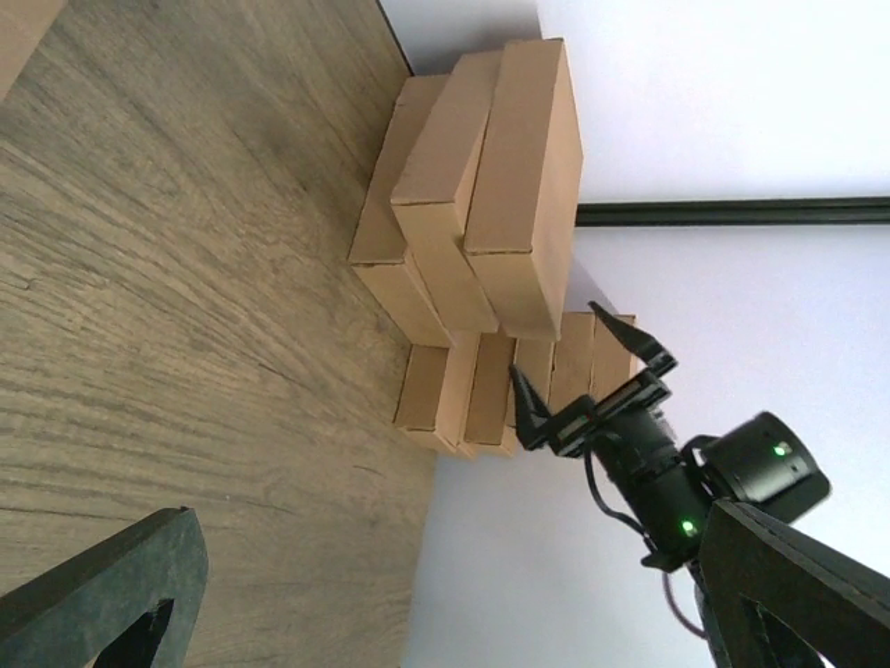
Q1. How far forward is the box at (x=518, y=242), measured from the fingertips along where the gripper points? Tell me briefly.
A1. I'd say 15.3 in.

